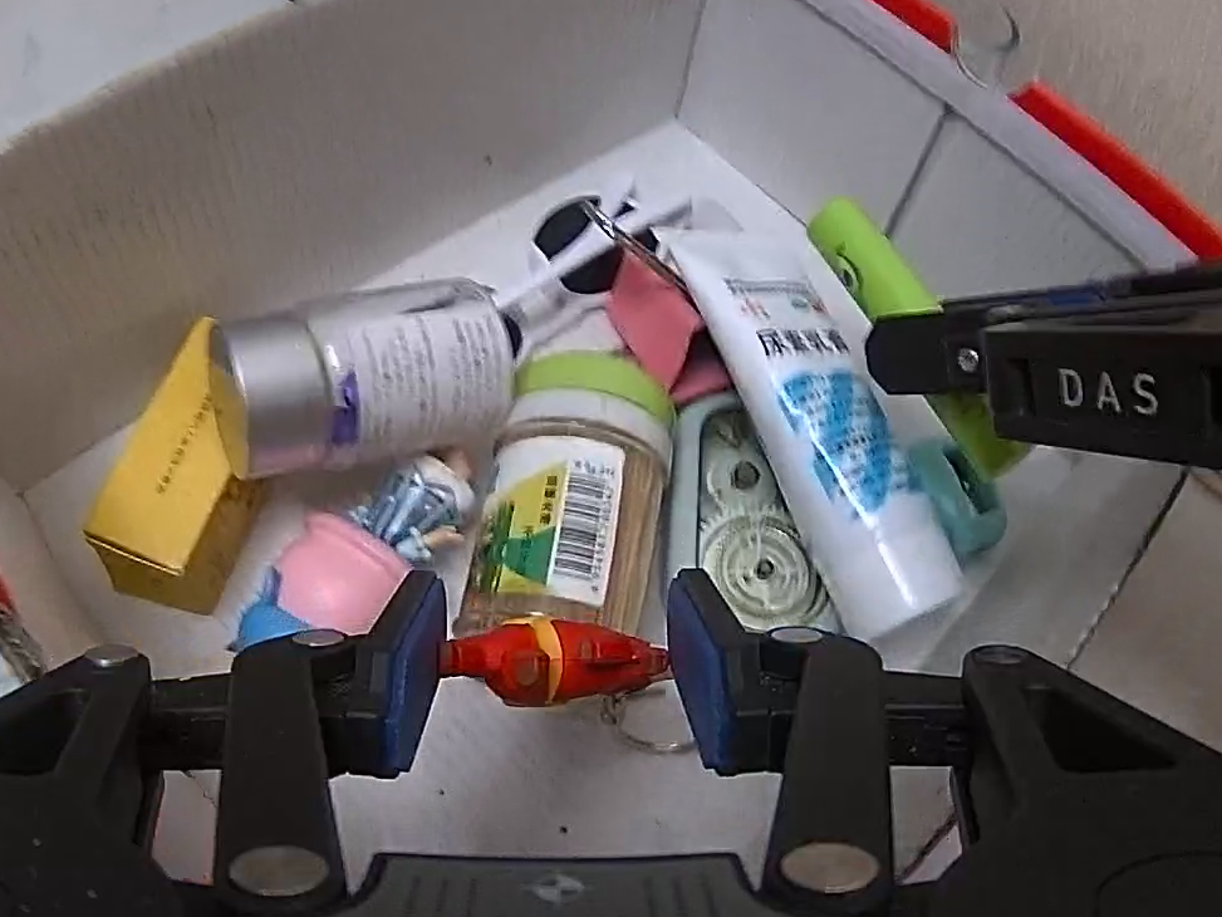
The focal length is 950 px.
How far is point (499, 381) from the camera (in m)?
0.231
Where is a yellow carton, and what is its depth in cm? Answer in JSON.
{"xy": [171, 515], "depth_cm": 21.8}
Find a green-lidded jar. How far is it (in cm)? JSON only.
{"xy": [582, 452], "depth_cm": 22.4}
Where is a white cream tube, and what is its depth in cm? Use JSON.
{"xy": [868, 526], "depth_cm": 21.6}
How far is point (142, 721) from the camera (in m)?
0.088
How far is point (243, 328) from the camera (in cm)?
20.7
